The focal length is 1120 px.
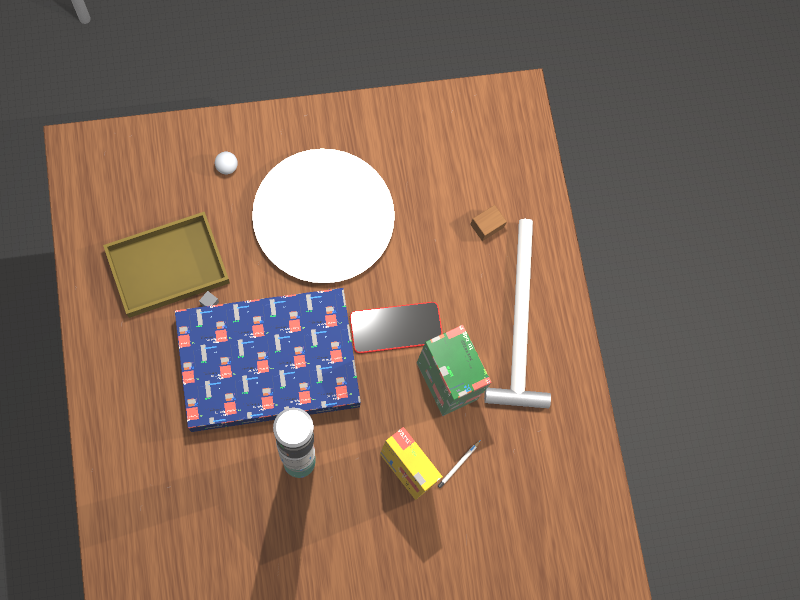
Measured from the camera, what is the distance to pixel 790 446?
2704 mm

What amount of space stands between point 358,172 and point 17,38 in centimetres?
131.2

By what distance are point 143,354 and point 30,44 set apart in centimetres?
130.2

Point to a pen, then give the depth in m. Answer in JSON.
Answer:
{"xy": [458, 465], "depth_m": 1.869}

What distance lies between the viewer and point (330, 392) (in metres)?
1.841

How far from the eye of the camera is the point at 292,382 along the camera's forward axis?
1.841 meters

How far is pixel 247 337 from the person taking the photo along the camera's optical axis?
1855mm

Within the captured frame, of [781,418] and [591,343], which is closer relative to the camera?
[591,343]

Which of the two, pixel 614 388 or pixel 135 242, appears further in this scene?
pixel 614 388

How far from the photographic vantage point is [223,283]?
1915mm

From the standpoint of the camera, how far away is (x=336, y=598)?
5.931 feet

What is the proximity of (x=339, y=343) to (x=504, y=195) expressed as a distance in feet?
1.358

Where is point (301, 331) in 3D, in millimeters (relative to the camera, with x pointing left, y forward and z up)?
(165, 1864, -53)

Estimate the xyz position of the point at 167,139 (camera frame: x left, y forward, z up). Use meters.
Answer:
(0.414, 1.987, 0.286)

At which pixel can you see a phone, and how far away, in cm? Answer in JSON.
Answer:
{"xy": [394, 327], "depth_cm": 192.0}

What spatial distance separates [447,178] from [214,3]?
3.908ft

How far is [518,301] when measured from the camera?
1932 millimetres

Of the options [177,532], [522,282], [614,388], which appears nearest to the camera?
[177,532]

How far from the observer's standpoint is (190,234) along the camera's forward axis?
1.942 meters
